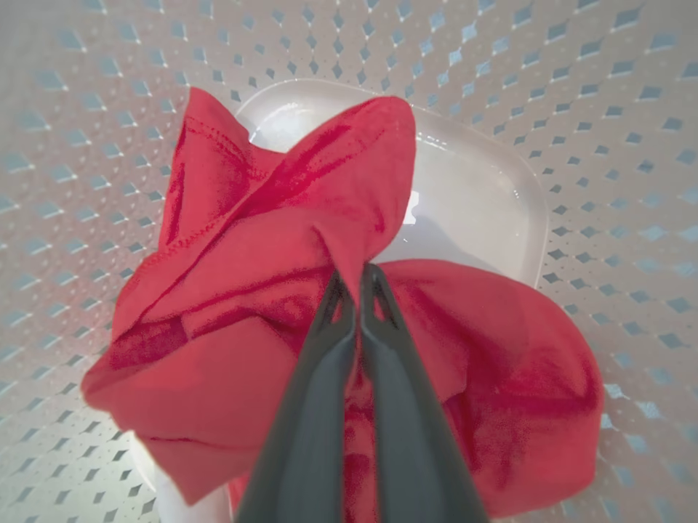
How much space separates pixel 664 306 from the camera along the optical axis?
0.111 metres

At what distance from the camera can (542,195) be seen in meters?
0.170

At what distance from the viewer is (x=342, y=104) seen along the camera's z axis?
18.1cm

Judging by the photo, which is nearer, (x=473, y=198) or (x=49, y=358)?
(x=49, y=358)

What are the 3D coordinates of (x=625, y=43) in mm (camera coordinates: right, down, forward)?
(78, -62, 92)

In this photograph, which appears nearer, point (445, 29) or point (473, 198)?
point (445, 29)

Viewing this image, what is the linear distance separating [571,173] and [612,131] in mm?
30

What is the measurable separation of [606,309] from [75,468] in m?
0.238

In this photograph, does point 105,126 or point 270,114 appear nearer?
point 105,126

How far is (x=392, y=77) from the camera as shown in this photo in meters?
0.152

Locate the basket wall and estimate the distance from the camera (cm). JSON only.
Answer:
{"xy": [630, 146], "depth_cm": 11.4}

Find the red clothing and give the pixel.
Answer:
[230, 290]

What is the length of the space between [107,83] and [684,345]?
202 millimetres

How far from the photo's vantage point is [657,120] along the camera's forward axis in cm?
10.1

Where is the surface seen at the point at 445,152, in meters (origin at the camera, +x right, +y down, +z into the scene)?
(0.052, -0.059, 0.189)

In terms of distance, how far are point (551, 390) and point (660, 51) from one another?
0.372ft

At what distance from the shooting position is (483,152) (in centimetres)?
18.2

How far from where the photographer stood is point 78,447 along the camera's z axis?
0.161 m

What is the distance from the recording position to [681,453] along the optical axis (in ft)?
0.321
